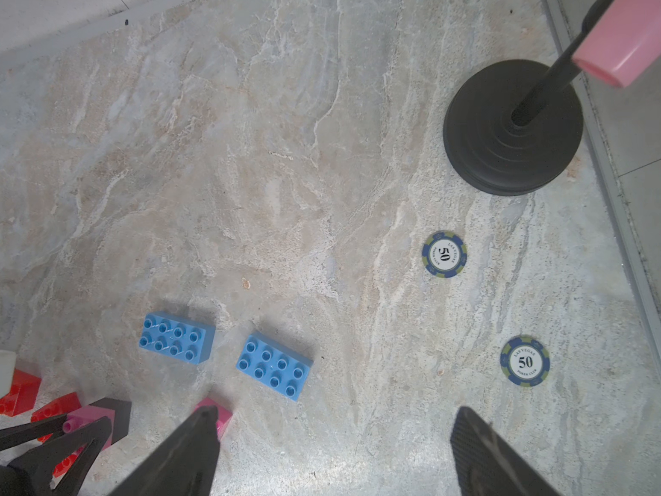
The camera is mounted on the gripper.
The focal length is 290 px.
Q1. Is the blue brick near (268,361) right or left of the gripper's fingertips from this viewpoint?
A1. left

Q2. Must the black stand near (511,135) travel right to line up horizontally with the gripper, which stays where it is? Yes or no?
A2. no

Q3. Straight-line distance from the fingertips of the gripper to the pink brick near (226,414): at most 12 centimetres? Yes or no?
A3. no

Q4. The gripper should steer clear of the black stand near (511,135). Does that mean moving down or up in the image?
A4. down

